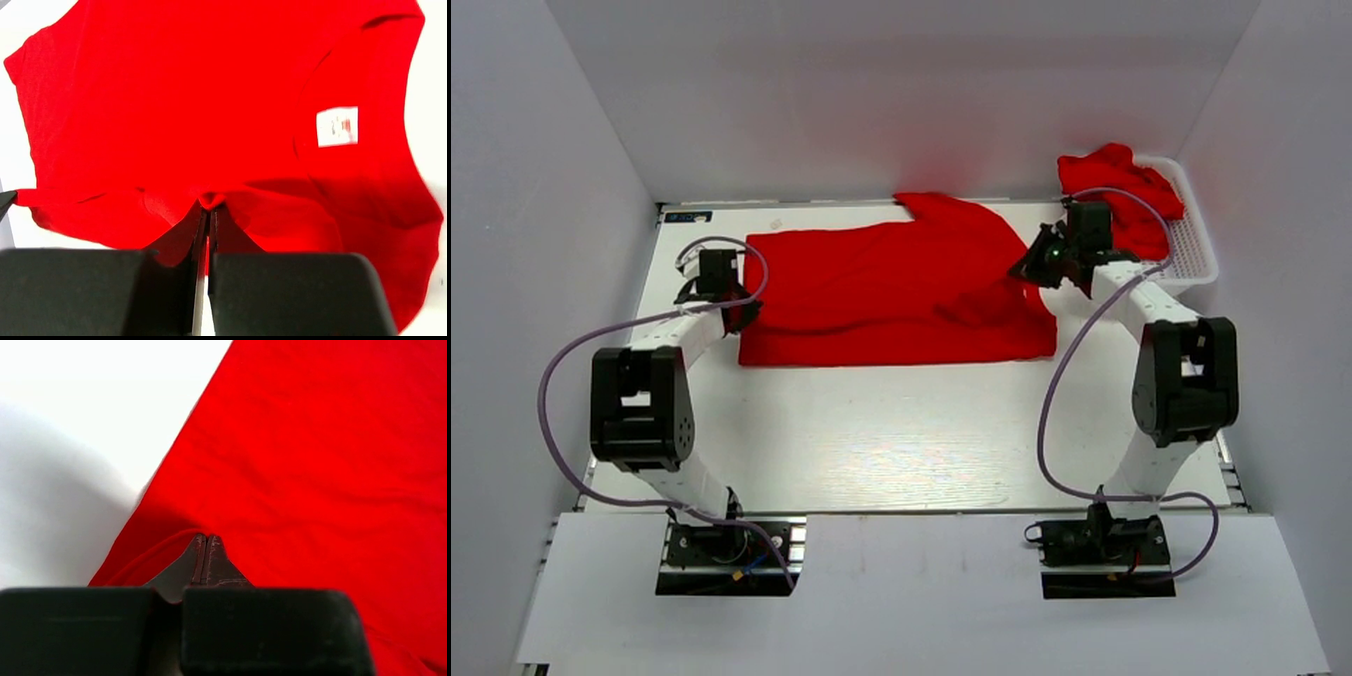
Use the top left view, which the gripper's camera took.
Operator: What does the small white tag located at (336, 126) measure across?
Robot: 1.2 inches
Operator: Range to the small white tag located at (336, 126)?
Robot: 8.3 inches
